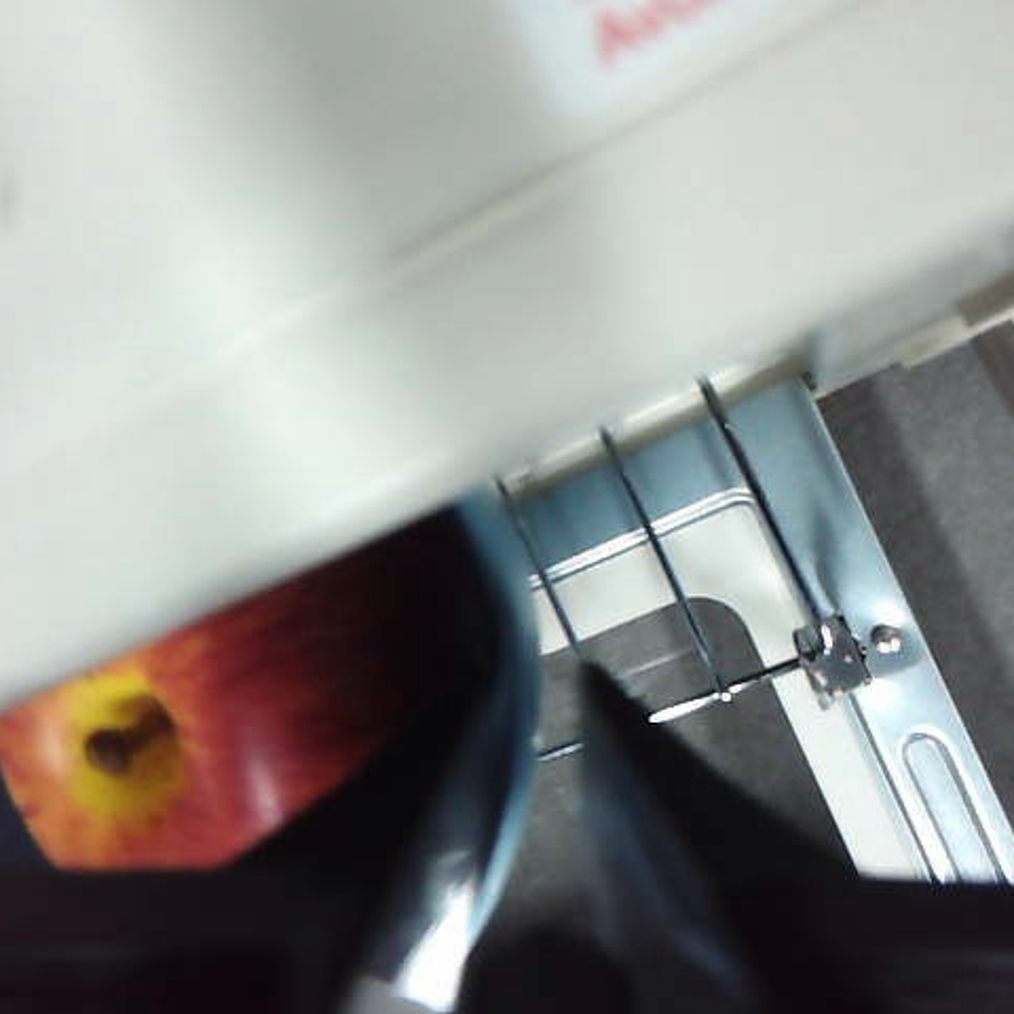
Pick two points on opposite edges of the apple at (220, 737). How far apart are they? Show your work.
Actual span ≈ 7.5 cm
Edge pixels: (28, 825), (457, 630)
Span in the image = sqrt((457 - 28)^2 + (825 - 630)^2) = 471 px
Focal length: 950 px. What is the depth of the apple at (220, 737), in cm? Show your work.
Distance = focal length * actual span / span in the image = 950 * 7.5 / 471 = 15.1 cm
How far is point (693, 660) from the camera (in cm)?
24.8
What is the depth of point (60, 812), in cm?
14.7
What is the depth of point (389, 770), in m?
0.10
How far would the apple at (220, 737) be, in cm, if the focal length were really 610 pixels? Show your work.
Distance = focal length * actual span / span in the image = 610 * 7.5 / 471 = 9.7 cm
